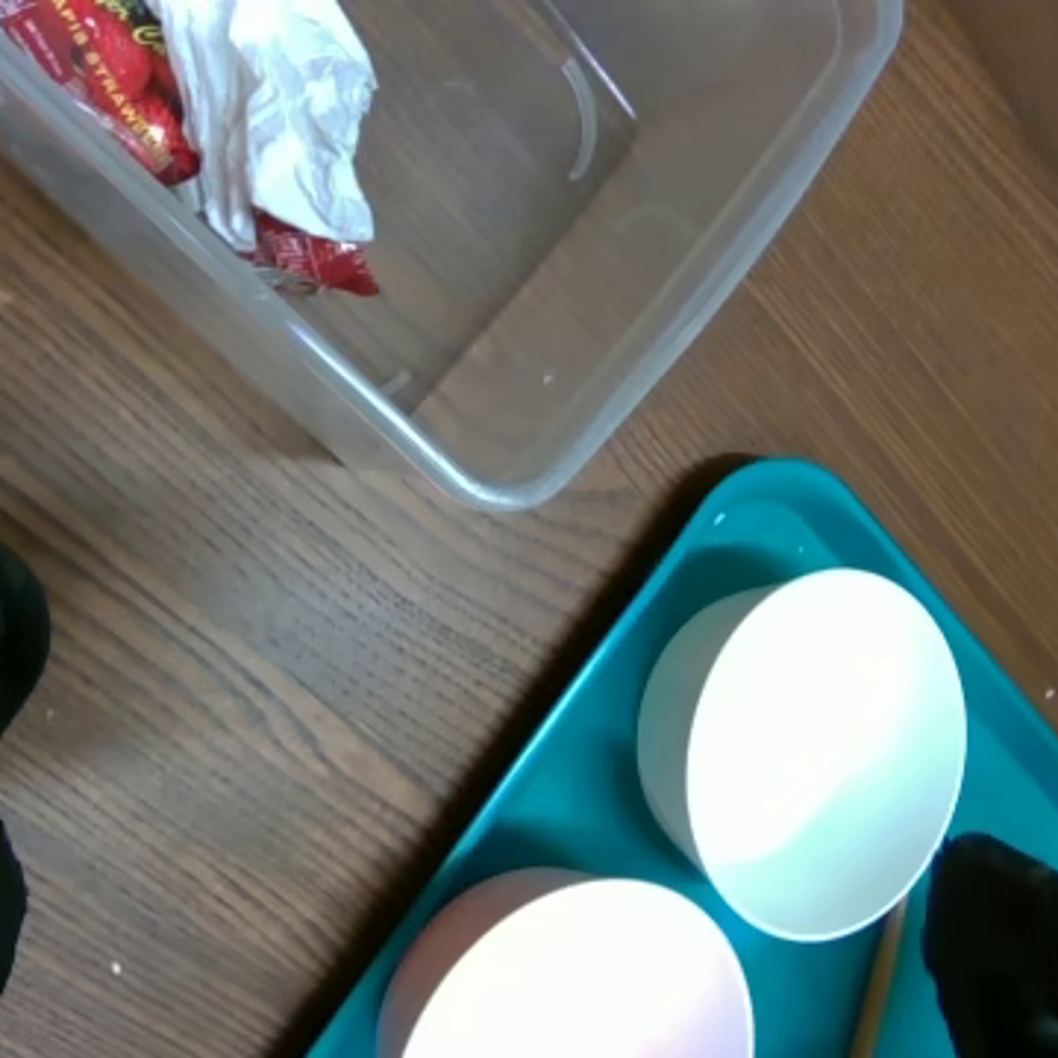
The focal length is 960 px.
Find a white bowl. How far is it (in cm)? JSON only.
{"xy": [568, 965], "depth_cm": 27.7}
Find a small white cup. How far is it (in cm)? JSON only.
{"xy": [803, 724], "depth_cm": 34.3}
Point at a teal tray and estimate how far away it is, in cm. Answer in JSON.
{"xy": [783, 524], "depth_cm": 35.1}
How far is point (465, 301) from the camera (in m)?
0.300
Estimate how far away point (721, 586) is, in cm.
34.3
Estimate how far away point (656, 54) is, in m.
0.303
